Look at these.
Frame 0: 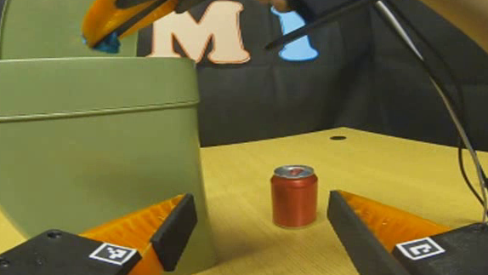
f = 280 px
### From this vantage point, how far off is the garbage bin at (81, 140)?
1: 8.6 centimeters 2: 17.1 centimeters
2

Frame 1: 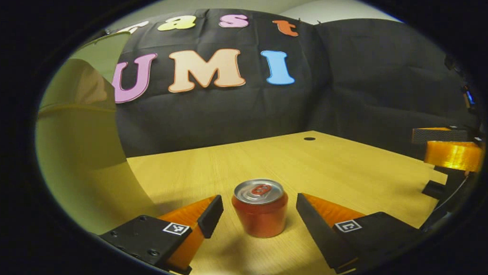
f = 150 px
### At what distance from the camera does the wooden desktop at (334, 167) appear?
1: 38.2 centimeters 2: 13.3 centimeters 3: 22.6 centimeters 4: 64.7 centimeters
1

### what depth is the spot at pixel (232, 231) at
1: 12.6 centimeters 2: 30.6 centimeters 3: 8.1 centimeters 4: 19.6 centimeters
4

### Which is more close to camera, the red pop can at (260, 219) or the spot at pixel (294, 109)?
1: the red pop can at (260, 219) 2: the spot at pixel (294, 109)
1

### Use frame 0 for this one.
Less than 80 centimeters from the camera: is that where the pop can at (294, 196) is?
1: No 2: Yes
2

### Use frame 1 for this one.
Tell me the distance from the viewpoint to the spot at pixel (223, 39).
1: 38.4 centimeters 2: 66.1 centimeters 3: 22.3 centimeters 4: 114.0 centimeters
2

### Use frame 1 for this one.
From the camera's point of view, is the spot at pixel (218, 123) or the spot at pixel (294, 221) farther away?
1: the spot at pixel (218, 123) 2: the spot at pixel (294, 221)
1

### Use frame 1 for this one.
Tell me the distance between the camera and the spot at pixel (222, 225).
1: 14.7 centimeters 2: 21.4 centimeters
2

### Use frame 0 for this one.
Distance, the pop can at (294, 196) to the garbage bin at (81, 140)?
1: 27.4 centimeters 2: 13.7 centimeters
1

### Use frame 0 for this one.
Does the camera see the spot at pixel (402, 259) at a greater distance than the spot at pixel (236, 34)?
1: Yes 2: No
2

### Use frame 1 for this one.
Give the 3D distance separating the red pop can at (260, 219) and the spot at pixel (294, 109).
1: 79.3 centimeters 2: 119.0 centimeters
1

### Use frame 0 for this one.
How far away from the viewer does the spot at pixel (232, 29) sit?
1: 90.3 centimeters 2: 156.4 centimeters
1

